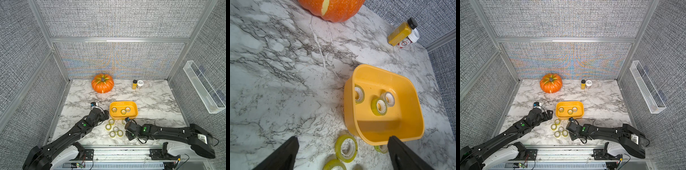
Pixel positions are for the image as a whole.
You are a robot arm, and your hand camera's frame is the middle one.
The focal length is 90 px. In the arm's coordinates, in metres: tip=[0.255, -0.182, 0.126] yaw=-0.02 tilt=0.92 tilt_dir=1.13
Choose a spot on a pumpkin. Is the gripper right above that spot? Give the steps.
Pumpkin: pixel (335, 10)
Spot straight below the gripper: (314, 131)
Gap right in the picture ≈ 0.011 m
Gap up in the picture ≈ 0.253 m
Picture right, in the arm's axes = (cos(yaw), sin(yaw)) = (cos(-0.02), sin(-0.02)) = (1.000, -0.020)
Picture up, in the arm's axes = (-sin(yaw), cos(yaw)) = (0.020, 1.000)
Move = gap right * picture right + gap up * picture up = 0.011 * (1.000, -0.020) + 0.253 * (0.020, 1.000) = (0.016, 0.253) m
Goal = tip + move = (0.255, -0.182) + (0.016, 0.253) = (0.271, 0.071) m
Length of the move = sqrt(0.016^2 + 0.253^2) = 0.254 m
Lined up (within 0.02 m)? 0.254 >= 0.02, so no
